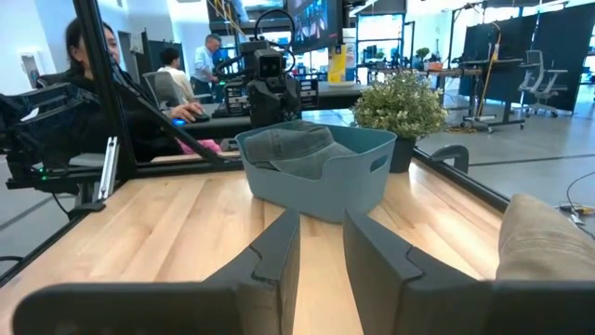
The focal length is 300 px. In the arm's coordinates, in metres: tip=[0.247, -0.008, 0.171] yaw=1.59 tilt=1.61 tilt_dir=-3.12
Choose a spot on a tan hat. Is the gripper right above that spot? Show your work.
Tan hat: pixel (545, 243)
Where the gripper would land: below the picture
Offset right in the picture ≈ 0.144 m
Offset up in the picture ≈ 0.066 m
Picture right, in the arm's axes = (cos(yaw), sin(yaw)) = (cos(1.59), sin(1.59)) = (-0.019, 1.000)
Picture up, in the arm's axes = (-sin(yaw), cos(yaw)) = (-1.000, -0.019)
Move = offset right * picture right + offset up * picture up = 0.144 * (-0.019, 1.000) + 0.066 * (-1.000, -0.019) = (-0.069, 0.143) m
Goal = tip + move = (0.247, -0.008) + (-0.069, 0.143) = (0.178, 0.135) m
Distance to move = sqrt((-0.069)^2 + 0.143^2) = 0.159 m
Lined up (within 0.02 m)? 0.159 >= 0.02, so no
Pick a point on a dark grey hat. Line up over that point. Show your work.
Dark grey hat: pixel (293, 144)
Where the gripper would land: below the picture
Offset right in the picture ≈ -0.019 m
Offset up in the picture ≈ 0.397 m
Picture right, in the arm's axes = (cos(yaw), sin(yaw)) = (cos(1.59), sin(1.59)) = (-0.019, 1.000)
Picture up, in the arm's axes = (-sin(yaw), cos(yaw)) = (-1.000, -0.019)
Move = offset right * picture right + offset up * picture up = -0.019 * (-0.019, 1.000) + 0.397 * (-1.000, -0.019) = (-0.397, -0.027) m
Goal = tip + move = (0.247, -0.008) + (-0.397, -0.027) = (-0.150, -0.035) m
Distance to move = sqrt((-0.397)^2 + (-0.027)^2) = 0.398 m
Already lined up (within 0.02 m)? 0.398 >= 0.02, so no
